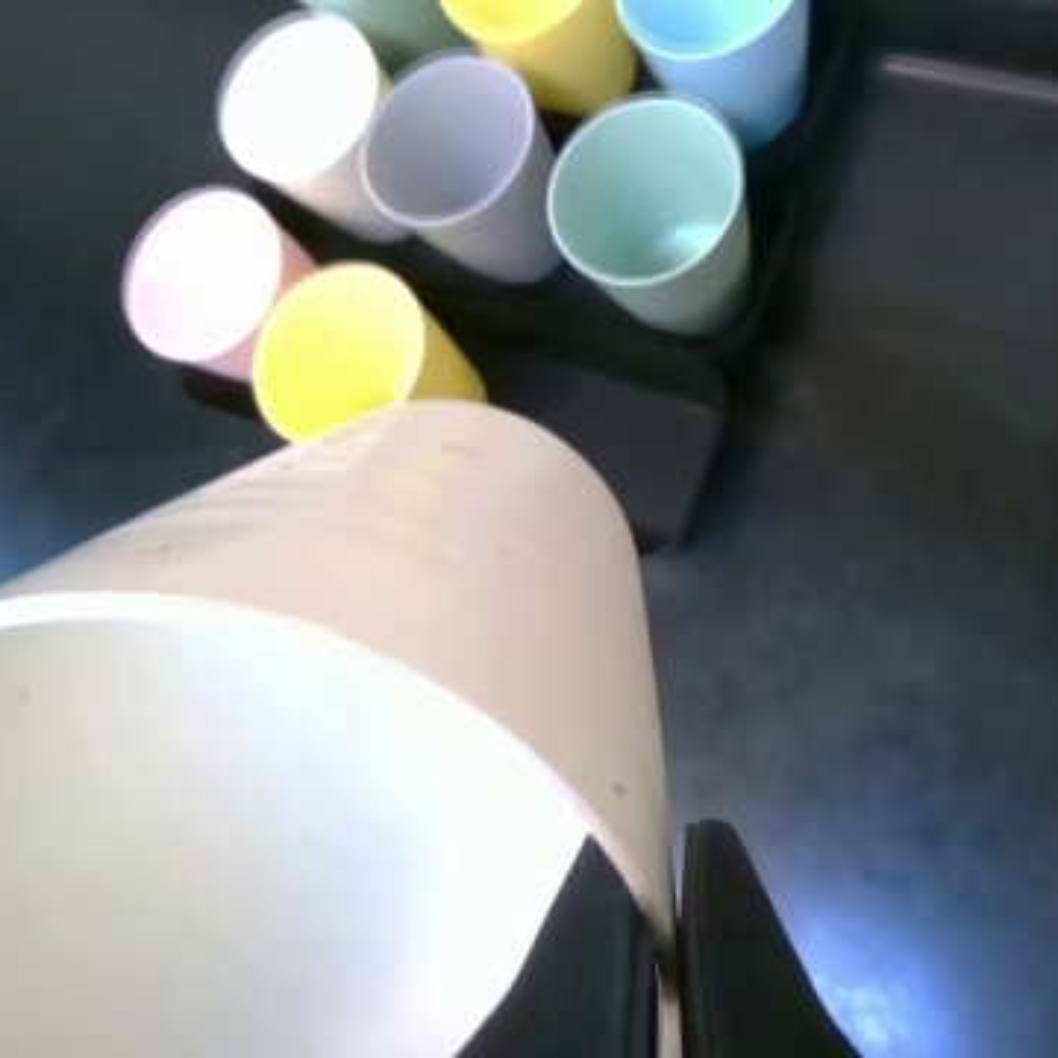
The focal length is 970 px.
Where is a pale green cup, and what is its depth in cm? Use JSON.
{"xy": [648, 201], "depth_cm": 39.3}
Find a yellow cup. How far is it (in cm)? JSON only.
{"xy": [360, 354], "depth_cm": 39.0}
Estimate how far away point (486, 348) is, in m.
0.454
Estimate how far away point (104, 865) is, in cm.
12.1
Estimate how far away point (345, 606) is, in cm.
8.3
